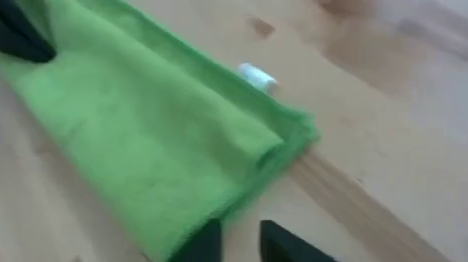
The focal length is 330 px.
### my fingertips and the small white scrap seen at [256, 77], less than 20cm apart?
Yes

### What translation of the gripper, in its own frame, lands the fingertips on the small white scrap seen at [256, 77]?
Right: 1.1cm, up: 4.5cm, forward: 10.1cm

